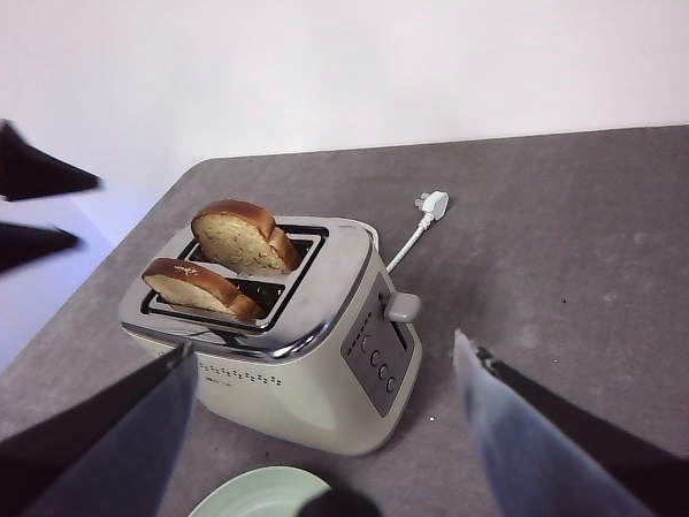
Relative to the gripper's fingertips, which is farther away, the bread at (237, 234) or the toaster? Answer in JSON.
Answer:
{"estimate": "bread"}
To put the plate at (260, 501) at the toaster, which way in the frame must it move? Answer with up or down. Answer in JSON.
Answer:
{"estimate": "up"}
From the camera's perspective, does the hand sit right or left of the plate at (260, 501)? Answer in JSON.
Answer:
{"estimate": "right"}
